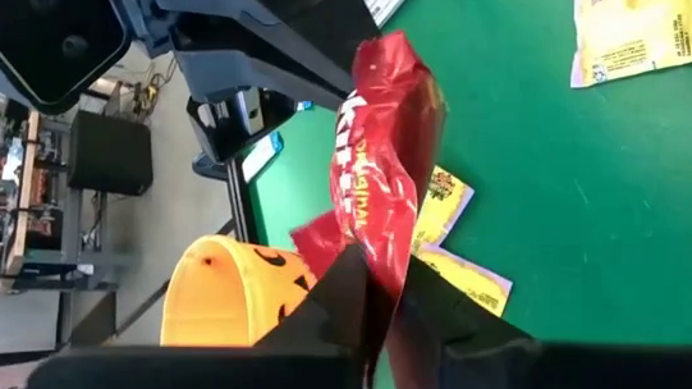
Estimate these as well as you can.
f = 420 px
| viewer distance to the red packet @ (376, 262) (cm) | 8.4 |
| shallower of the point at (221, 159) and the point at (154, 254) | point at (221, 159) |
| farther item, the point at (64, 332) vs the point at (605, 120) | point at (64, 332) |
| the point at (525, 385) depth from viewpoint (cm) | 3.9 |
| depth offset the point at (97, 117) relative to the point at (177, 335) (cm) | 312.6 |
